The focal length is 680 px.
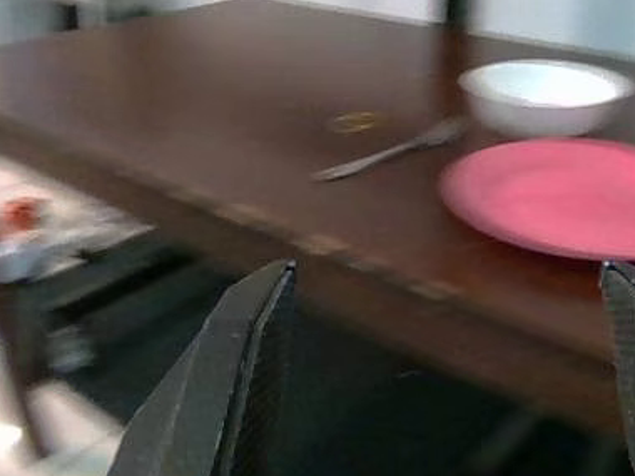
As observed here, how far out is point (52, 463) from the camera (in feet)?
4.059

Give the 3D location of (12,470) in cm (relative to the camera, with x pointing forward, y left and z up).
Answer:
(128.2, 54.0, -41.1)

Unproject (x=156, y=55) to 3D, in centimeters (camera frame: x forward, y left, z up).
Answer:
(87.6, 20.6, 23.5)

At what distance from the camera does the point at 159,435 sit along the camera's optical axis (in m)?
0.075

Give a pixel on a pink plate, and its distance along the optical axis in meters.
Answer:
[592, 197], 0.513 meters

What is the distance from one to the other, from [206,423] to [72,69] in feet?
2.750

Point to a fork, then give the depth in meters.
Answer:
(388, 152), 0.589 meters

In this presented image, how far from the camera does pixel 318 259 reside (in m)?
0.467

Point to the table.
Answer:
[141, 122]

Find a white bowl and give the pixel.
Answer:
(545,94)

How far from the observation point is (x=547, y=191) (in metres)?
0.515

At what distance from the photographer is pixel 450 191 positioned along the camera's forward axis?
20.63 inches

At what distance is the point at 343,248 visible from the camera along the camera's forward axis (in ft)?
1.489

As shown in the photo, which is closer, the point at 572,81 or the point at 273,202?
the point at 273,202

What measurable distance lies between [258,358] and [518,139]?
1.925 feet

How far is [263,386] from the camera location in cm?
8.6

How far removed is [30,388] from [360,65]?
2.429 ft

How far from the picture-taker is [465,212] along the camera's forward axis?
1.596 feet

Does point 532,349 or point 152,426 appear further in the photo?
point 532,349

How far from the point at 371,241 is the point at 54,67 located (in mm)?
552
